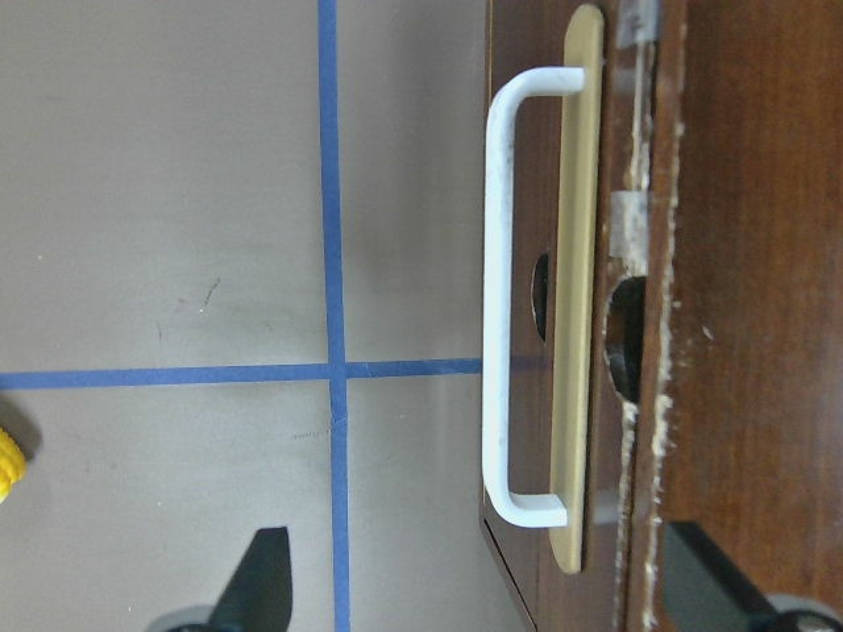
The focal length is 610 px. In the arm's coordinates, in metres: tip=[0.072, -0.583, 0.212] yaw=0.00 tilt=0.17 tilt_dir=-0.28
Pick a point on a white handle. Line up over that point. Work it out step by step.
White handle: pixel (495, 303)
Where the gripper would land: (388, 356)
Gap right in the image ≈ 0.024 m
Gap up in the image ≈ 0.053 m
Image right, in the arm's axes = (cos(yaw), sin(yaw)) = (cos(0.00), sin(0.00)) = (1.000, 0.000)
Image up, in the arm's axes = (-sin(yaw), cos(yaw)) = (0.000, 1.000)
Move = gap right × image right + gap up × image up = 0.024 × (1.000, 0.000) + 0.053 × (0.000, 1.000) = (0.024, 0.053) m
Target = tip + move = (0.072, -0.583) + (0.024, 0.053) = (0.096, -0.530) m
Distance to move = √(0.024² + 0.053²) = 0.058 m
Already lined up (within 0.02 m)? 0.058 ≥ 0.02, so no
